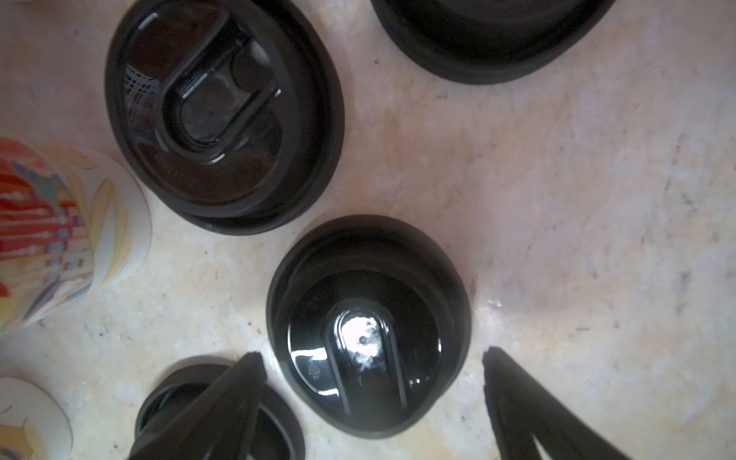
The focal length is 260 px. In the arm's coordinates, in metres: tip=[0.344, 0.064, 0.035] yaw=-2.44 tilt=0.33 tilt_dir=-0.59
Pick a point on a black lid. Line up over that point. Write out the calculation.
Black lid: pixel (368, 326)
Spot straight below the gripper: (373, 358)
Error right in the picture ≈ -0.002 m
Error up in the picture ≈ 0.013 m
Picture right, in the arm's axes = (cos(yaw), sin(yaw)) = (cos(-2.44), sin(-2.44)) = (-0.764, -0.645)
Picture up, in the arm's axes = (-sin(yaw), cos(yaw)) = (0.645, -0.764)
Move = error right × picture right + error up × picture up = -0.002 × (-0.764, -0.645) + 0.013 × (0.645, -0.764) = (0.010, -0.009) m
Target = tip + move = (0.344, 0.064) + (0.010, -0.009) = (0.354, 0.055) m
Length of the move = √(0.010² + (-0.009)²) = 0.013 m
Lined up before moving (within 0.02 m)? 0.013 < 0.02, so yes
